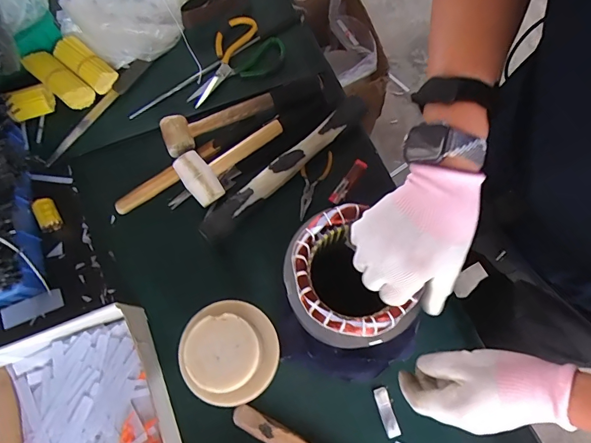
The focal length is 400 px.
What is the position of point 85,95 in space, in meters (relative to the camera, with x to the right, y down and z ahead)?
(-0.344, -0.207, 0.658)

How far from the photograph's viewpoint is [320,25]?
1295 mm

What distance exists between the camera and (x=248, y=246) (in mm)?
615

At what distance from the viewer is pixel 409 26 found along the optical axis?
178.8 centimetres

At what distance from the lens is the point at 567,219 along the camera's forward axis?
338 millimetres

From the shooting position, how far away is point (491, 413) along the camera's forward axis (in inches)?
14.37

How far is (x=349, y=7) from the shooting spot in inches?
46.12

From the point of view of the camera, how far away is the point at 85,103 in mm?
670

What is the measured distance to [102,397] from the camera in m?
0.51

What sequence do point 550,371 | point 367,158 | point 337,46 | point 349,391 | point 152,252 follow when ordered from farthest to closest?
point 337,46, point 367,158, point 152,252, point 349,391, point 550,371

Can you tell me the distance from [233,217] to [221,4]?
39.0 centimetres

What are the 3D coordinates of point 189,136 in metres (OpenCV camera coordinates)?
(-0.162, -0.130, 0.612)

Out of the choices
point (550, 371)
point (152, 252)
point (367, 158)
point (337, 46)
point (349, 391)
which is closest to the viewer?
point (550, 371)

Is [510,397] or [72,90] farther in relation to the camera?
[72,90]

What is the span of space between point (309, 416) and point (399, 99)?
4.411ft

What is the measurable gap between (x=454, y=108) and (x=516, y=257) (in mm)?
239

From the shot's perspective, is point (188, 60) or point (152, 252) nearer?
point (152, 252)

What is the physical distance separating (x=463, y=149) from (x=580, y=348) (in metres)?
0.35

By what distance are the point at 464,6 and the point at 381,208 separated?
18.8cm

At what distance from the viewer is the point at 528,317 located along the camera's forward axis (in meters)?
0.57

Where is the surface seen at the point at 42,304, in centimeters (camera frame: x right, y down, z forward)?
(-36.8, 12.1, 58.2)

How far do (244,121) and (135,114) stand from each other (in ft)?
0.61
